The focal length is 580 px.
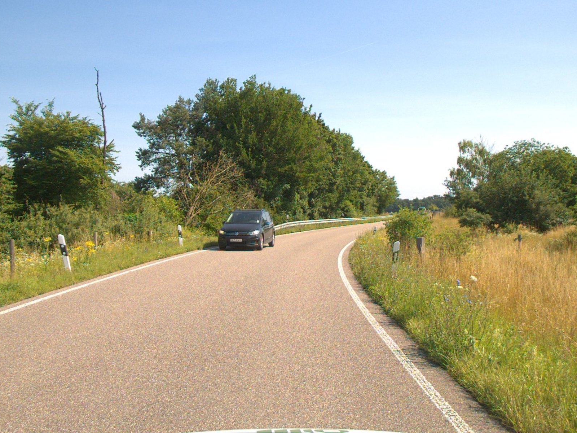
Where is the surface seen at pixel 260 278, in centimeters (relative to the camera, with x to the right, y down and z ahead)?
(-64, 137, 1353)

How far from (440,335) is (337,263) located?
11563mm

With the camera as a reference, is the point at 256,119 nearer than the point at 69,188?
No

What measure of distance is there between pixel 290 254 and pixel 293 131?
2843cm

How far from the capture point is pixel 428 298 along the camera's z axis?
8.21m

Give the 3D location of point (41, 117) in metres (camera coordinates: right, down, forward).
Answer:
(-13.04, -4.97, 30.34)

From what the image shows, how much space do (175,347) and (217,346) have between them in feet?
1.54

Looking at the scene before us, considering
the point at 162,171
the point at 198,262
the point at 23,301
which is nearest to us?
the point at 23,301

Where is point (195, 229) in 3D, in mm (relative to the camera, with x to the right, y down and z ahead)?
(-5348, 704, 33471)

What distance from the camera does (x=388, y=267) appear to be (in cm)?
1180

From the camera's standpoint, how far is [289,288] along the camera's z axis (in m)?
11.7

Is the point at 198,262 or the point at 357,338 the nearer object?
the point at 357,338

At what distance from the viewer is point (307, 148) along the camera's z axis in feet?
163

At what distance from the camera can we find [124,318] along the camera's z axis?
8.18 metres

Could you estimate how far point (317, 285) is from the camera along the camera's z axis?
12.6 m

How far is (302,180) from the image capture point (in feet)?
164

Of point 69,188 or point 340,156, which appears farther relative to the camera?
point 340,156

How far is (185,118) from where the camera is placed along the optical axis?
159 feet

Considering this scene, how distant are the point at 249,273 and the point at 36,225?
50.0ft

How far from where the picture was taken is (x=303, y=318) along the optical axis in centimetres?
836

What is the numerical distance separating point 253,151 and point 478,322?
43.9m

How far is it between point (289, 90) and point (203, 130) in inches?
483

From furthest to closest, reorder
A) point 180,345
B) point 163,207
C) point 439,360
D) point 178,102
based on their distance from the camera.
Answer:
point 178,102 → point 163,207 → point 180,345 → point 439,360
